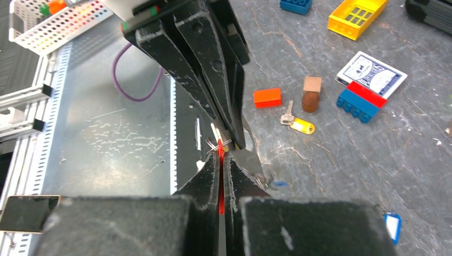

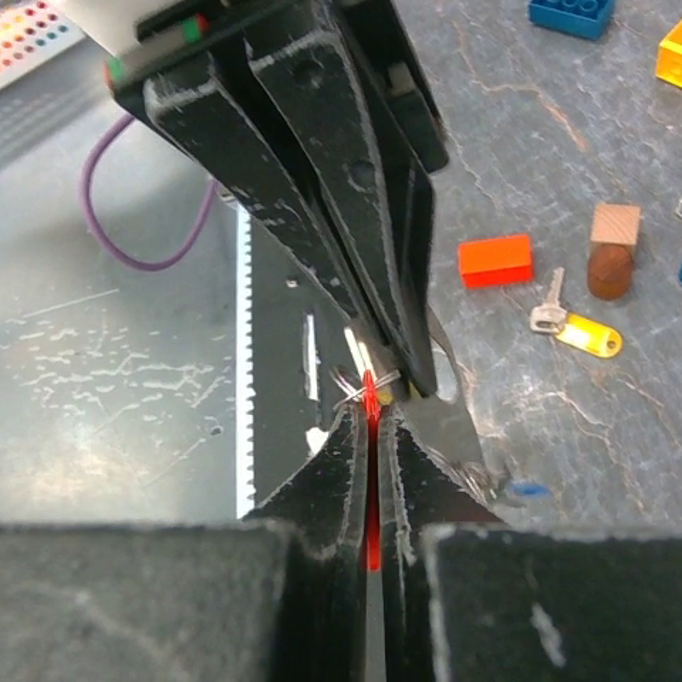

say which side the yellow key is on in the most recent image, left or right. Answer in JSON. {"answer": "right"}
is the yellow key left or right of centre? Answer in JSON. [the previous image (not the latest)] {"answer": "right"}
